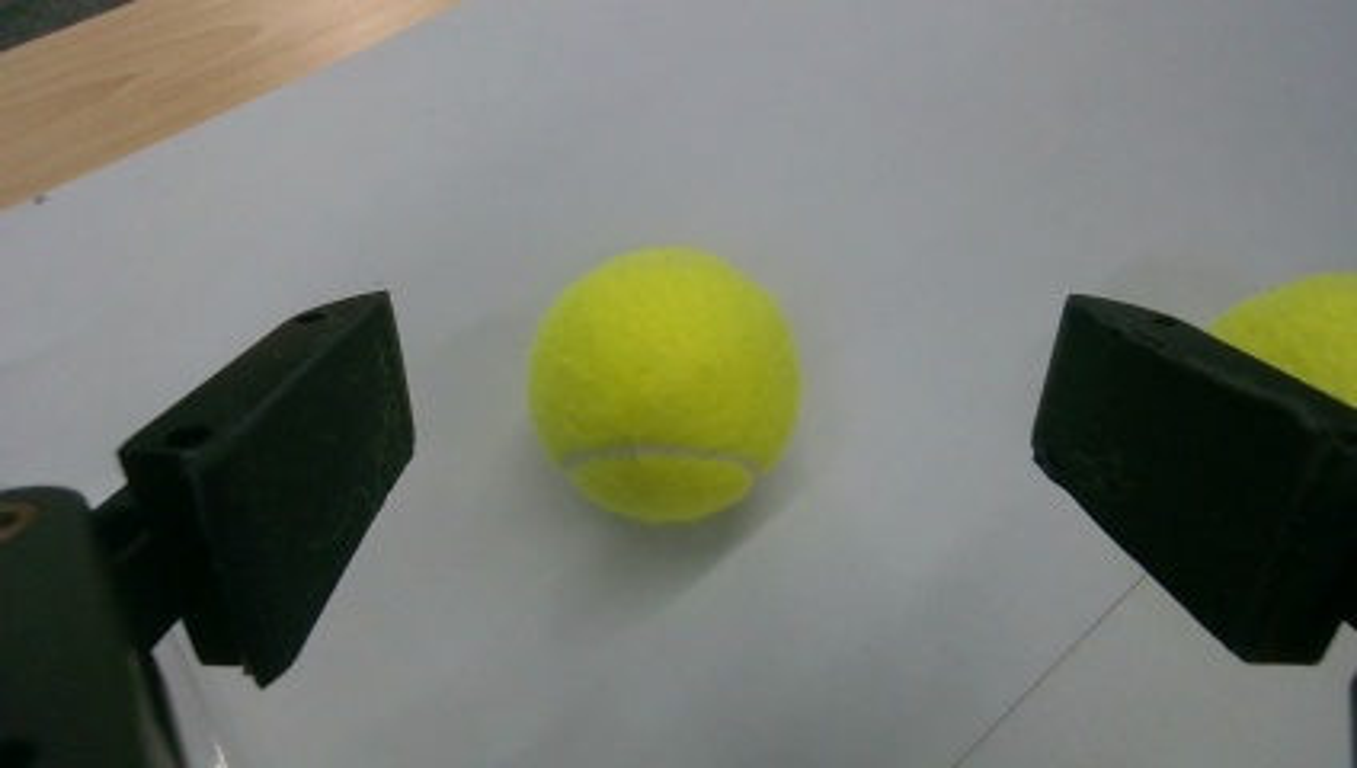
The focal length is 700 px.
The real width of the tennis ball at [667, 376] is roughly 6.1 cm.
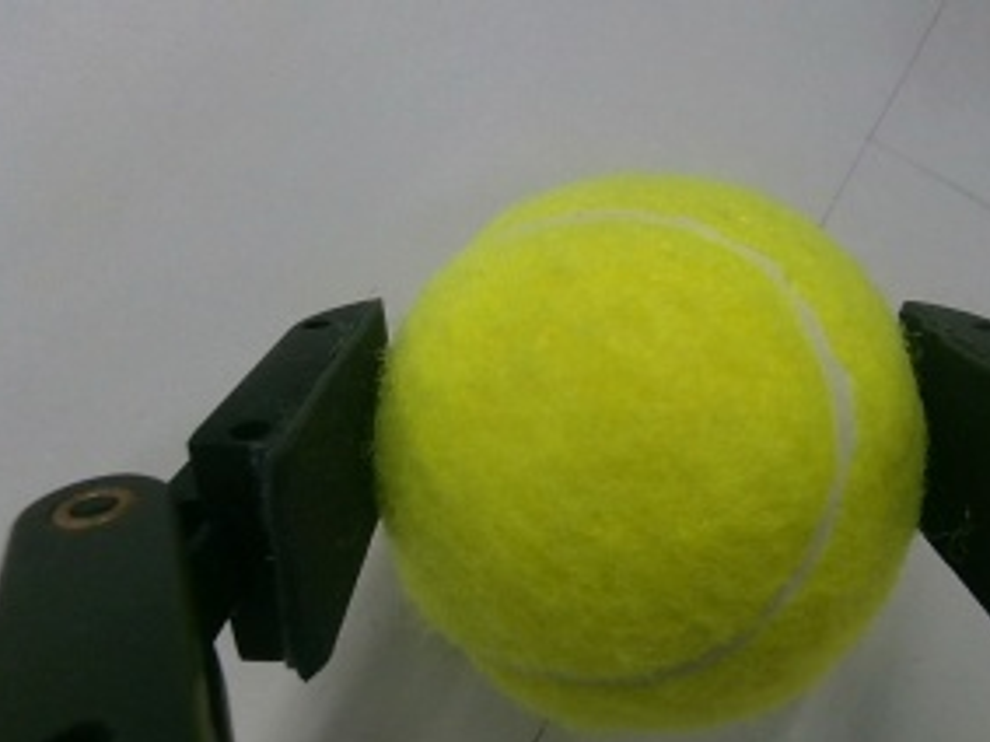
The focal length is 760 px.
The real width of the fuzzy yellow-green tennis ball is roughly 6.5 cm.
